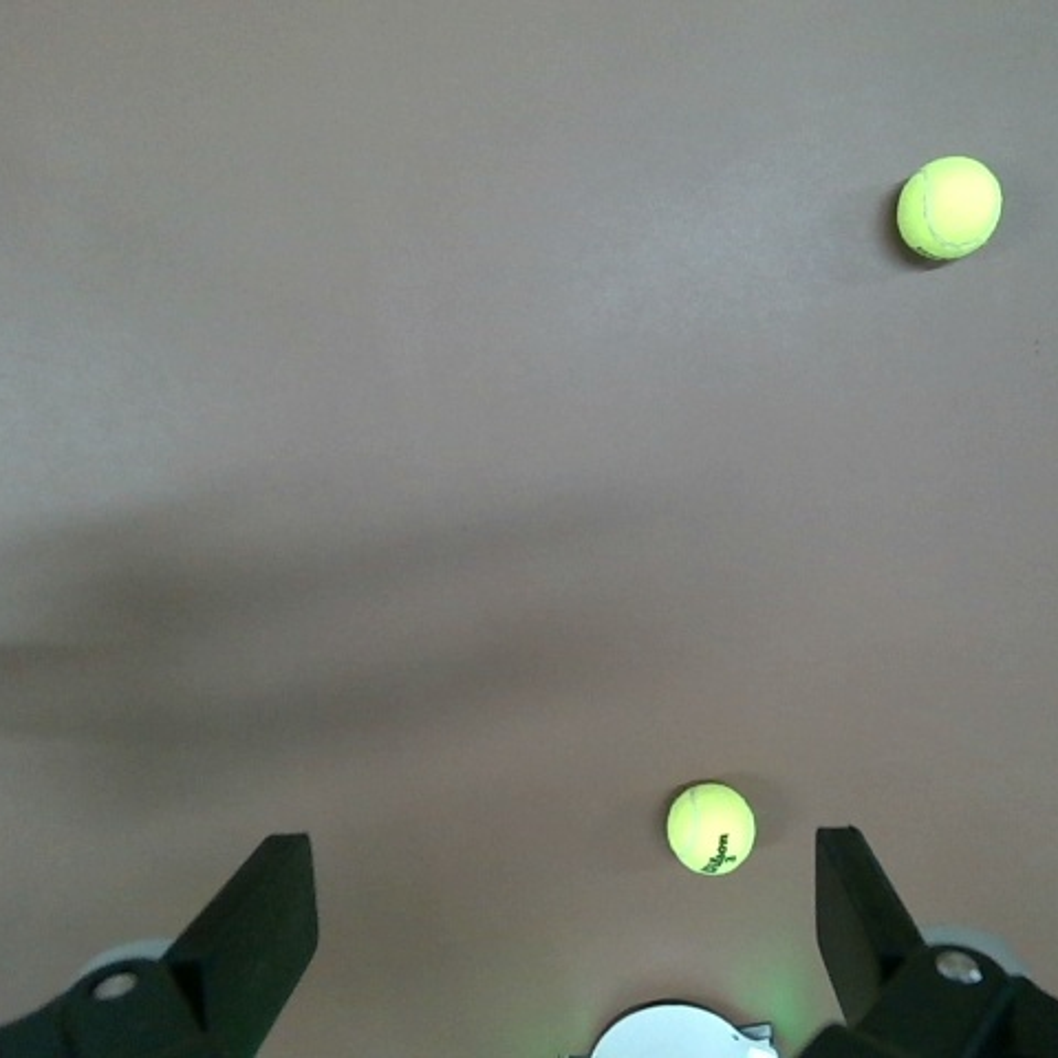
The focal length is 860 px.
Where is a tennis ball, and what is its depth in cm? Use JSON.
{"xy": [710, 827], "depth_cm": 64.8}
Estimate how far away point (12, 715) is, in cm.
67.7
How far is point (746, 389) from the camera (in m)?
0.630
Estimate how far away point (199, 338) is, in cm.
62.3
